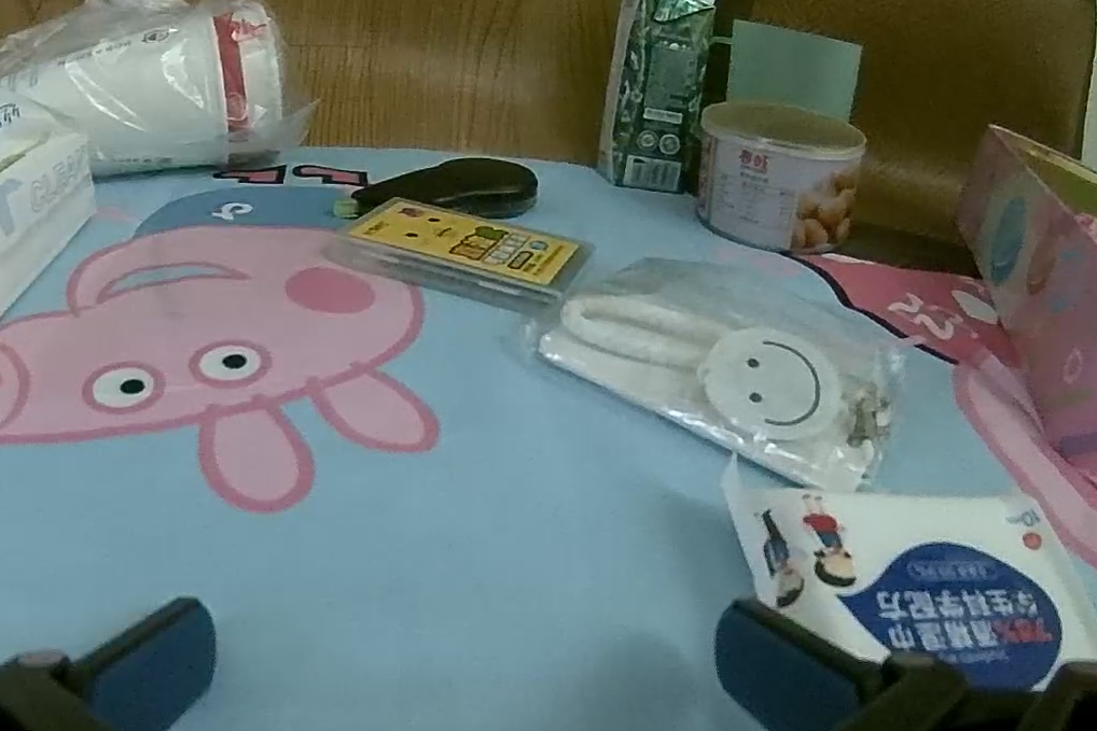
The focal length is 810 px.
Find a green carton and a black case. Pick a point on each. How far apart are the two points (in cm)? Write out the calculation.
Green carton: pixel (662, 92), depth: about 40.7 cm
Black case: pixel (457, 188), depth: about 34.1 cm
Difference in the image plane: about 13.6 cm
Depth difference = 40.7 - 34.1 = 6.6 cm
Distance = sqrt(difference in the image plane^2 + depth difference^2) = sqrt(13.6^2 + 6.6^2) = 15.1 cm
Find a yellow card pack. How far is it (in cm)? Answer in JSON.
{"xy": [457, 248], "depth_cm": 28.7}
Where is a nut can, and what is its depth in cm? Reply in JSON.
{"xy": [775, 178], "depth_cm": 34.3}
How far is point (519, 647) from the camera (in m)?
0.158
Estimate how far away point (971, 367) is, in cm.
27.6
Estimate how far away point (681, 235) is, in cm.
37.0
